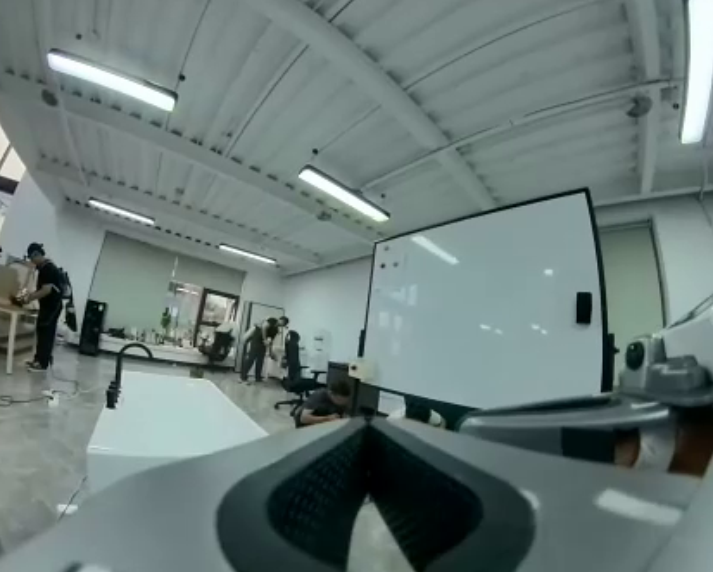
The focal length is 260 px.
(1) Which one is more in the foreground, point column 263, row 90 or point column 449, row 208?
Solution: Point column 263, row 90
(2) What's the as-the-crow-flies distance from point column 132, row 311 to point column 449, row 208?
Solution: 5.33 metres
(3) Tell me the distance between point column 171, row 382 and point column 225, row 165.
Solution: 2.05 metres
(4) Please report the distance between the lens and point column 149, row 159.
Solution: 2.44 metres
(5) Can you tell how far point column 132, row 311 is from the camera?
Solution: 3.84 metres
